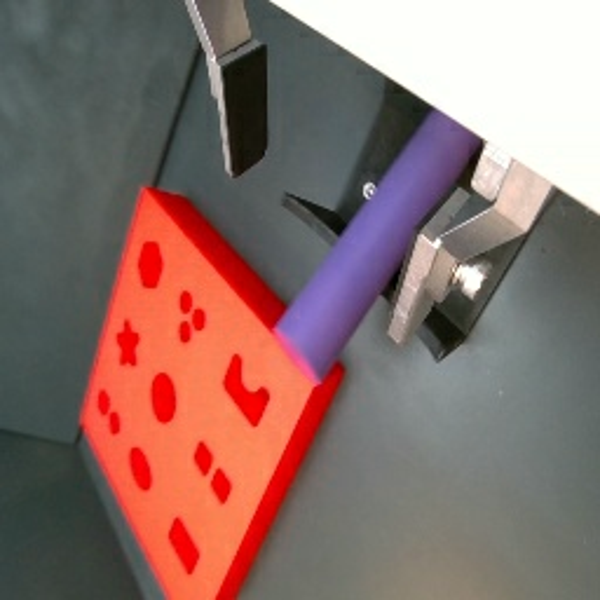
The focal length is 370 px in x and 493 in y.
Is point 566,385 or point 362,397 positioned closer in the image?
point 566,385

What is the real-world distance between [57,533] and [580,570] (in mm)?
527

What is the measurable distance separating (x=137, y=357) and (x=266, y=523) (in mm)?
173

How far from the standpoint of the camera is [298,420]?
0.864 feet

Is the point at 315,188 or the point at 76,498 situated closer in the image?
the point at 315,188

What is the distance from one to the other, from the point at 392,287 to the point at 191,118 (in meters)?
0.276

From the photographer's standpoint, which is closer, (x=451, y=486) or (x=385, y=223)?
(x=385, y=223)

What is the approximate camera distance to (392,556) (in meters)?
0.275

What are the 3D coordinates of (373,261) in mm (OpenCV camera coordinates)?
(42, -16, 191)

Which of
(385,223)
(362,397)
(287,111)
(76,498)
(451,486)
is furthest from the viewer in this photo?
(76,498)

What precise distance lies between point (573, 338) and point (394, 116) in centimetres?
15.6

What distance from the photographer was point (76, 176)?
1.303ft

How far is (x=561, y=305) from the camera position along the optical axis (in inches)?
8.51

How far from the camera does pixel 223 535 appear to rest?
11.89 inches

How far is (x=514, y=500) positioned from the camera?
231 millimetres

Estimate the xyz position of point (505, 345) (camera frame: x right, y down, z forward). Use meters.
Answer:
(0.135, 0.021, 0.233)

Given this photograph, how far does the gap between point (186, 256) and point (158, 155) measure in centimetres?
13.3

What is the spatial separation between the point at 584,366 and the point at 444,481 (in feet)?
0.333

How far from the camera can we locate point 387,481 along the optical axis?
0.276 m

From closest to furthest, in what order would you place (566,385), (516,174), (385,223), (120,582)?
(516,174)
(385,223)
(566,385)
(120,582)

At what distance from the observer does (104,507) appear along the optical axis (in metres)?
0.489

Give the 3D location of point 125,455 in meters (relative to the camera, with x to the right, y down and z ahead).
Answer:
(-0.173, 0.119, 0.376)

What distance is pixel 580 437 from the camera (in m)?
0.212
